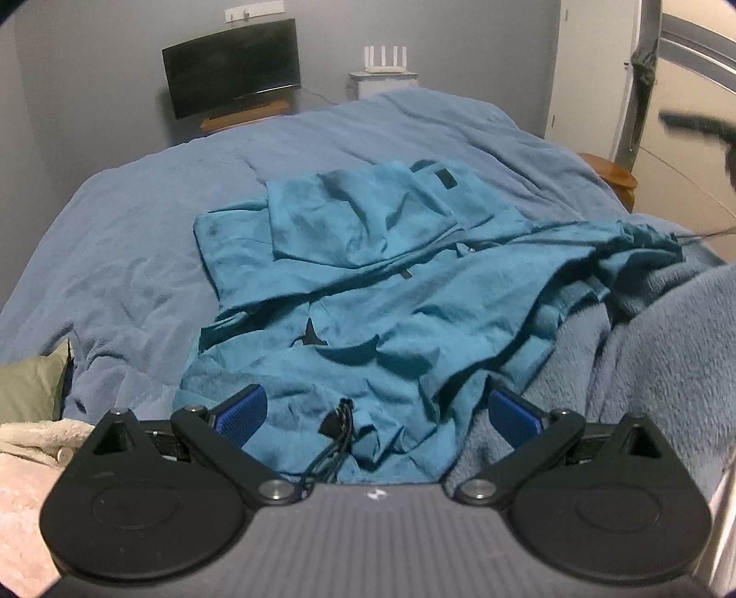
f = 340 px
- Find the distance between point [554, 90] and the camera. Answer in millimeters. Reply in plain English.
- The camera is separated from point [554, 90] by 2133 millimeters.
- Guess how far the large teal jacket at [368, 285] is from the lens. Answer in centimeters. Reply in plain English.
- The range from the camera to the large teal jacket at [368, 285] is 56.6 centimeters.
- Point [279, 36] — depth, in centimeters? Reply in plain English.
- The camera is separated from point [279, 36] by 141.6 centimeters.
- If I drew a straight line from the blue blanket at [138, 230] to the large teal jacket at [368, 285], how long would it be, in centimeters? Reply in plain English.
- The distance of the blue blanket at [138, 230] from the large teal jacket at [368, 285] is about 59.7 centimeters.
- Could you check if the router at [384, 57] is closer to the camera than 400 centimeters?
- yes
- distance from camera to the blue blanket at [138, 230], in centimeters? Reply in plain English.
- Measured from the camera, the blue blanket at [138, 230] is 67.4 centimeters away.
